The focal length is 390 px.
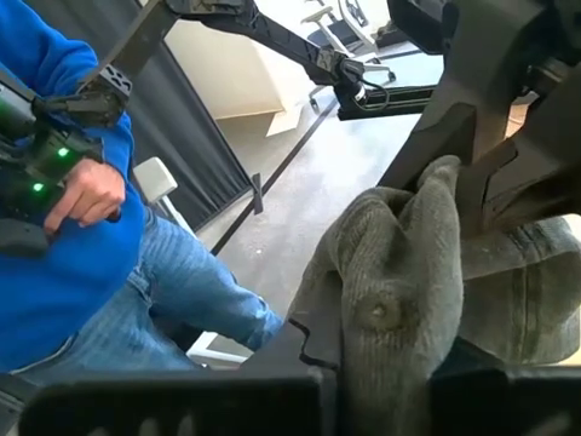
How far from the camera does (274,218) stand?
2.234 meters

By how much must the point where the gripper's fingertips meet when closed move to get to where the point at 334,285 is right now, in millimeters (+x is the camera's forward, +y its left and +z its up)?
(-16, 7, 3)

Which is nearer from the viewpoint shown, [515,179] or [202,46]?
[515,179]

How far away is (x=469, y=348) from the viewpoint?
6.2cm

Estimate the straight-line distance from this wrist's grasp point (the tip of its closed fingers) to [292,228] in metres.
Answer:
1.989

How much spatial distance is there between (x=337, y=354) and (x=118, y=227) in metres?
0.703

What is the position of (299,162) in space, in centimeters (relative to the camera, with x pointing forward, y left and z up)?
(259.1, -6.6, 36.2)

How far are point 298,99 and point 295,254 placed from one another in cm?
187.2

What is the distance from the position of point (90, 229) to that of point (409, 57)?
2788mm

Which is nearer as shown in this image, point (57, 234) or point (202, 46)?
point (57, 234)

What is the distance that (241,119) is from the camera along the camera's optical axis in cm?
364.4

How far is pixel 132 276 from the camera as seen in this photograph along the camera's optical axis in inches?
29.34

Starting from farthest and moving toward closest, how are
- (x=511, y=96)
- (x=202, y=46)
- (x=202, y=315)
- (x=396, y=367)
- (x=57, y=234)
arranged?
(x=202, y=46), (x=202, y=315), (x=57, y=234), (x=511, y=96), (x=396, y=367)

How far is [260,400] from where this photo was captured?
35 millimetres

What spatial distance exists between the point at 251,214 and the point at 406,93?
1.656 metres

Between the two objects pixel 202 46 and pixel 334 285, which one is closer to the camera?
pixel 334 285

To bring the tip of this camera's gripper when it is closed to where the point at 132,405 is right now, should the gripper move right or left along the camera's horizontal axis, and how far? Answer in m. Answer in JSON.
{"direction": "left", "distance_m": 0.031}

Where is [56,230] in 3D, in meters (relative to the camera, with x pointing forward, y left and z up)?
(0.568, 0.327, -0.018)

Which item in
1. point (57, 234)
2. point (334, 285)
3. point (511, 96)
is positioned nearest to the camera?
point (334, 285)

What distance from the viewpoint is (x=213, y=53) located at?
125.11 inches

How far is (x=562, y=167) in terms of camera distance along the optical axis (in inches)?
4.14

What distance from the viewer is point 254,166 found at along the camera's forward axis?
2836 millimetres

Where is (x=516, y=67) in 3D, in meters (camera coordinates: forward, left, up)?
(0.111, -0.067, 0.045)

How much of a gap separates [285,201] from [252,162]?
68.0 centimetres

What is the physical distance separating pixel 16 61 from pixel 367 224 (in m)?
0.739

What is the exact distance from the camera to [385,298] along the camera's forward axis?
0.071 metres

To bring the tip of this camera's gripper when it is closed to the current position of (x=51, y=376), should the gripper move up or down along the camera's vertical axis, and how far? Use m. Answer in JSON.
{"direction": "down", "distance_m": 0.242}
